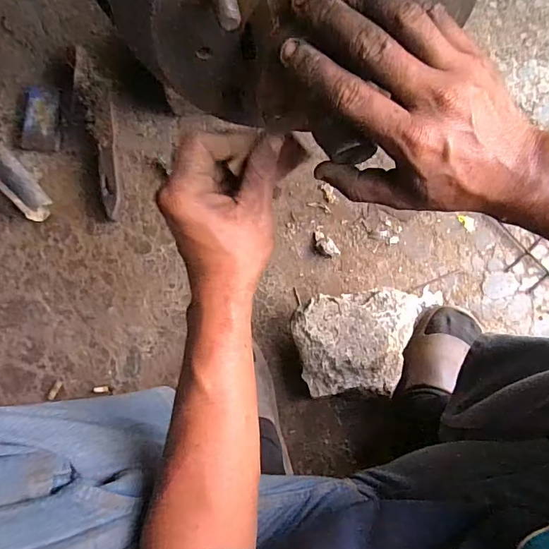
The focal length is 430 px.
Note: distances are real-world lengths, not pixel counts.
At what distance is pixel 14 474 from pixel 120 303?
0.450m

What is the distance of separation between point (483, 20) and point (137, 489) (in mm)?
856

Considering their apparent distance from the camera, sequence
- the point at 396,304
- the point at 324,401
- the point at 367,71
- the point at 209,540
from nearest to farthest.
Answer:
1. the point at 367,71
2. the point at 209,540
3. the point at 396,304
4. the point at 324,401

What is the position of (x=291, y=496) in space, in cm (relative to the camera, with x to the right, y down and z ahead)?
(2.1, 23.4, 43.1)

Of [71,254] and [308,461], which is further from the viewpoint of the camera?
[71,254]

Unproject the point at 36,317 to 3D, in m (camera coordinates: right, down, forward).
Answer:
(-0.367, 0.074, 0.736)

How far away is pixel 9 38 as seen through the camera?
0.776 meters

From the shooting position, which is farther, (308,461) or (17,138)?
(17,138)

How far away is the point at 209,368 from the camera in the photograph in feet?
1.056

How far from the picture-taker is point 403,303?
601 millimetres

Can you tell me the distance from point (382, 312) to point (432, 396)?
14.3cm

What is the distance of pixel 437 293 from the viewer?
67.4cm

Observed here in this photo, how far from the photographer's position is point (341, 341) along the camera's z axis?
23.04 inches

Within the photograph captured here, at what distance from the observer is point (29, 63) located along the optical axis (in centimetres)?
76.9

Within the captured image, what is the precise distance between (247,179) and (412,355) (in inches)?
16.88

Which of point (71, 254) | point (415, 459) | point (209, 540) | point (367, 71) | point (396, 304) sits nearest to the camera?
point (367, 71)

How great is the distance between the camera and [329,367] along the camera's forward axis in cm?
58.4

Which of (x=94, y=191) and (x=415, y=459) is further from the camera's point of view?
(x=94, y=191)

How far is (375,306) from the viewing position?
59.6 centimetres

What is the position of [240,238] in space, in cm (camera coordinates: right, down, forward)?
(-2.1, -2.3, 31.3)

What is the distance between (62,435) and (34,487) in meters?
0.052

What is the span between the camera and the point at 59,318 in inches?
28.90

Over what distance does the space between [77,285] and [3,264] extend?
0.391ft
